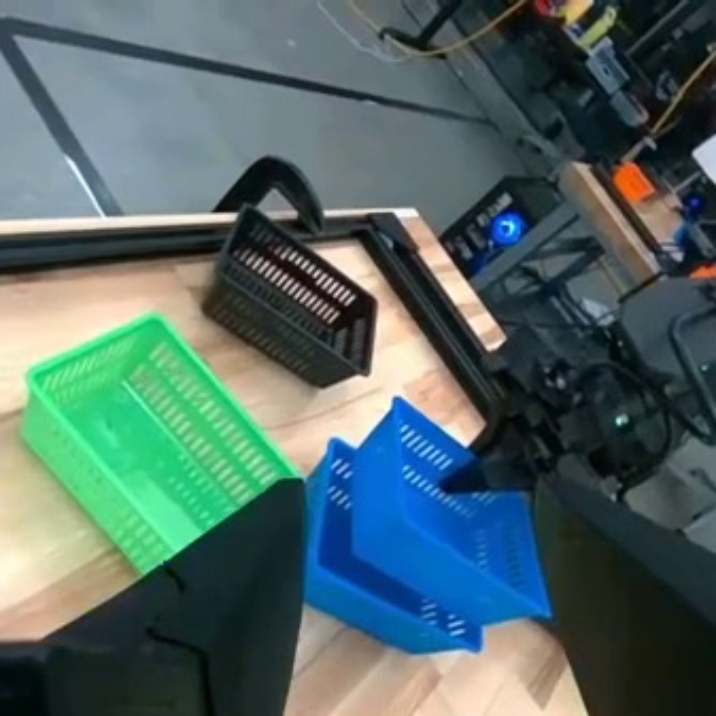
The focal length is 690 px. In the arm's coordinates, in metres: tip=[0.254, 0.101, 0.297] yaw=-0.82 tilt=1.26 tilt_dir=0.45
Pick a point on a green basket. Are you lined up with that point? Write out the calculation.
Green basket: pixel (145, 436)
Spot straight below the gripper: below the picture
Offset right in the picture ≈ 0.056 m
Offset up in the picture ≈ 0.243 m
Picture right, in the arm's axes = (cos(yaw), sin(yaw)) = (cos(-0.82), sin(-0.82)) = (0.682, -0.731)
Picture up, in the arm's axes = (-sin(yaw), cos(yaw)) = (0.731, 0.682)
Move = offset right × picture right + offset up × picture up = 0.056 × (0.682, -0.731) + 0.243 × (0.731, 0.682) = (0.216, 0.125) m
Target = tip + move = (0.254, 0.101) + (0.216, 0.125) = (0.470, 0.226) m
Length of the move = √(0.216² + 0.125²) = 0.250 m
Lined up (within 0.02 m)? 0.250 ≥ 0.02, so no
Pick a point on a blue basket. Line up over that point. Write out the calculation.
Blue basket: pixel (347, 591)
Spot straight below the gripper: below the picture
Offset right in the picture ≈ 0.201 m
Offset up in the picture ≈ 0.164 m
Picture right, in the arm's axes = (cos(yaw), sin(yaw)) = (cos(-0.82), sin(-0.82)) = (0.682, -0.731)
Picture up, in the arm's axes = (-sin(yaw), cos(yaw)) = (0.731, 0.682)
Move = offset right × picture right + offset up × picture up = 0.201 × (0.682, -0.731) + 0.164 × (0.731, 0.682) = (0.257, -0.035) m
Target = tip + move = (0.254, 0.101) + (0.257, -0.035) = (0.511, 0.066) m
Length of the move = √(0.257² + (-0.035)²) = 0.259 m
Lined up to begin with (within 0.02 m)? 0.259 ≥ 0.02, so no
